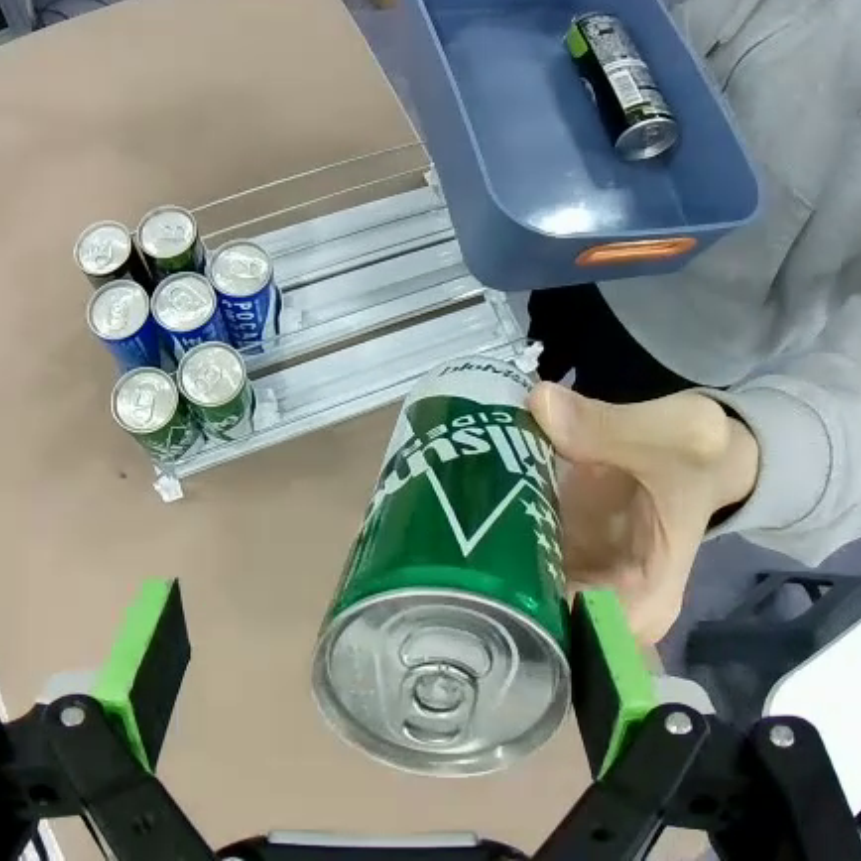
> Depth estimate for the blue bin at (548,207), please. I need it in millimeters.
Looks like 478 mm.
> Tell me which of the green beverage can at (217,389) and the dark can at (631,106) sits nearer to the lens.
The dark can sits closer.
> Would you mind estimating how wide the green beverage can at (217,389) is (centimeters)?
Roughly 4.7 cm.
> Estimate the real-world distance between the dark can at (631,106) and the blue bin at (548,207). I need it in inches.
My estimate is 3.9 in.
